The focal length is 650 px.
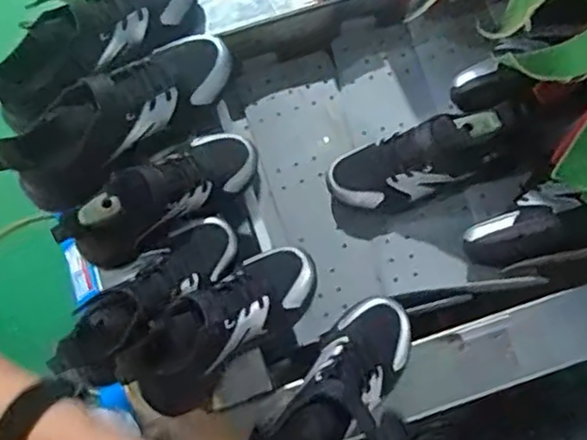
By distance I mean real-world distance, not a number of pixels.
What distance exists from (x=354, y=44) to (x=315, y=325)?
394 mm

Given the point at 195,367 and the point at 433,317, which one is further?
the point at 433,317

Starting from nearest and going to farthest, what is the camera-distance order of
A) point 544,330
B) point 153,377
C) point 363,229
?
point 153,377 → point 544,330 → point 363,229

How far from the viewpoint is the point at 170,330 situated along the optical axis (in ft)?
2.179

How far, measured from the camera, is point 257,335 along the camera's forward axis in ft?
2.295

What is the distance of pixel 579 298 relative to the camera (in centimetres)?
76.6

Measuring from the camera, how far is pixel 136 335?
659 mm

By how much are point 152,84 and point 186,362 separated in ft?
1.046

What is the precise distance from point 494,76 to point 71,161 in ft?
1.650

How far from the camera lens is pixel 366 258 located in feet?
2.761

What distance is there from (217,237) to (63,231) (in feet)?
0.535

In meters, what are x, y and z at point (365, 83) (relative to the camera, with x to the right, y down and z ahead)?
(0.100, -0.189, 0.900)

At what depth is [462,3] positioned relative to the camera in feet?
2.980

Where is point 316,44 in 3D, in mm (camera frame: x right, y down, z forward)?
(33, -246, 910)

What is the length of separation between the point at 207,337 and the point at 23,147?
28.6 cm

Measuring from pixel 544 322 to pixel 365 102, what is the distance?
0.364m

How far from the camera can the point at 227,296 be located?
686mm

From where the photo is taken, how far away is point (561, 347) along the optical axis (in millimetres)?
757

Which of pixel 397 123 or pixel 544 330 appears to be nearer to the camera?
pixel 544 330

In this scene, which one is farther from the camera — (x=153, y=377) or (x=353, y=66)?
(x=353, y=66)

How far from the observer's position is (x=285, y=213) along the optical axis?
87.3 centimetres

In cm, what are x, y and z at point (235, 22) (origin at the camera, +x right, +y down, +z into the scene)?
(-7.7, -26.3, 86.5)

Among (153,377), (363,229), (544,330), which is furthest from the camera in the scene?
(363,229)
